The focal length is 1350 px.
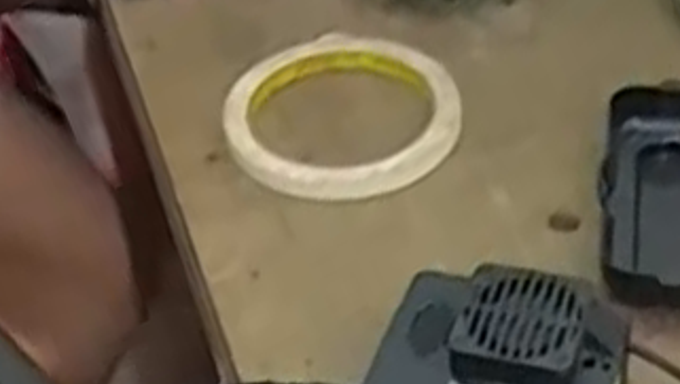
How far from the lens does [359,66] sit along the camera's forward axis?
591mm

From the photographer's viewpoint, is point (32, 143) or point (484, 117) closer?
point (484, 117)

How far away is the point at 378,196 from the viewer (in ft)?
1.758

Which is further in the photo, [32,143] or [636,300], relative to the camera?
[32,143]

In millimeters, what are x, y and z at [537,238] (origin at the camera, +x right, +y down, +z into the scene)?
(77, 18, 521)

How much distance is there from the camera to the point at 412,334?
1.446 ft

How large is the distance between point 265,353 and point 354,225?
7.3cm

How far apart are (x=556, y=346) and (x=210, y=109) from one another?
0.750 ft

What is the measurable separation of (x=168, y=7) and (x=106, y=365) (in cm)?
39.3

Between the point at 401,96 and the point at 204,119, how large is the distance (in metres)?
0.085

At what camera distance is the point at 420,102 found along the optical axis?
0.567m

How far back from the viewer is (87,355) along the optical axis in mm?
946

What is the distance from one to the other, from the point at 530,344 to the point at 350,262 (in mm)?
112

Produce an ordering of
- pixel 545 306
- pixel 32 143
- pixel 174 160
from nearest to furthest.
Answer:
pixel 545 306, pixel 174 160, pixel 32 143

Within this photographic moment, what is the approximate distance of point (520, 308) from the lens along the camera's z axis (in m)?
0.429

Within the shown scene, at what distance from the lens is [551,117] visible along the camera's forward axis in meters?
0.565

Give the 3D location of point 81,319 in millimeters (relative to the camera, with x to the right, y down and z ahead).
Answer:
(-172, 85, 919)

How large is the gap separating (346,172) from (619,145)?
10.9 cm

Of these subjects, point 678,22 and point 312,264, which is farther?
point 678,22

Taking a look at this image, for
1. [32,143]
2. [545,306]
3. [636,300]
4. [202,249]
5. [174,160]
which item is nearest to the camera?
[545,306]

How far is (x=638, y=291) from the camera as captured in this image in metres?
0.474

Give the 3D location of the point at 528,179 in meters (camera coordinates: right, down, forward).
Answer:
(0.075, -0.005, 0.534)

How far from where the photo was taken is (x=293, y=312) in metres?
0.499
